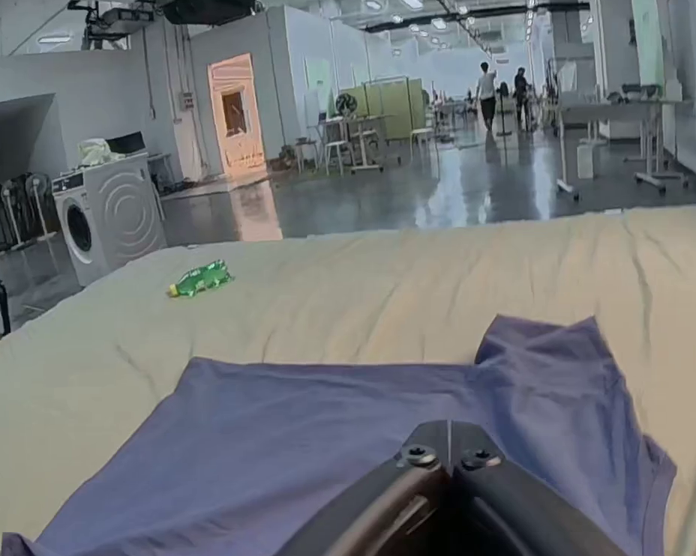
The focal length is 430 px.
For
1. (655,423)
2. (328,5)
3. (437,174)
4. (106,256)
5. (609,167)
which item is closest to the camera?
(655,423)

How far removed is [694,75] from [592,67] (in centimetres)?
394.7

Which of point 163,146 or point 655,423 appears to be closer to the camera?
point 655,423

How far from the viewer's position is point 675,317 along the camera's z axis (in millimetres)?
507

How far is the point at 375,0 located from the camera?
22.350 feet

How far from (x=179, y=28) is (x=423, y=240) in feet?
27.194

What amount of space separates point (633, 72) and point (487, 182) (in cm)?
303.2

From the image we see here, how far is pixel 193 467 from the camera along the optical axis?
0.470 meters

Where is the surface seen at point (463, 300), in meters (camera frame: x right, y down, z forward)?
(0.200, 0.042, 0.728)

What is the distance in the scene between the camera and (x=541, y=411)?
423 millimetres

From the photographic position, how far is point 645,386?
16.29 inches

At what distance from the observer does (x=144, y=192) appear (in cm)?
288.6

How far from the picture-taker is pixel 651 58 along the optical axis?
9.429 feet

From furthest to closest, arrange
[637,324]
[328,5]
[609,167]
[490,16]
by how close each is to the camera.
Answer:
[328,5], [490,16], [609,167], [637,324]

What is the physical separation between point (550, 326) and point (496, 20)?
7.651 metres

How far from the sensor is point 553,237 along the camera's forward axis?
92.7cm

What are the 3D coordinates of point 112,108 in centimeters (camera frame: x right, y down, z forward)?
(-453.9, -294.6, 687.6)

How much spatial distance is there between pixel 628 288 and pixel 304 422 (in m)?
0.570

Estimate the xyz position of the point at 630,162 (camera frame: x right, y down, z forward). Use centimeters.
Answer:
(297.2, -123.3, 372.0)

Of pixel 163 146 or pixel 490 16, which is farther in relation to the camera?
pixel 163 146

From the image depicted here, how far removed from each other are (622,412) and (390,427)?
267 mm

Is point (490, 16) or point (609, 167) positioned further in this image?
point (490, 16)

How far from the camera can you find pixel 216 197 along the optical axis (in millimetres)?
6374
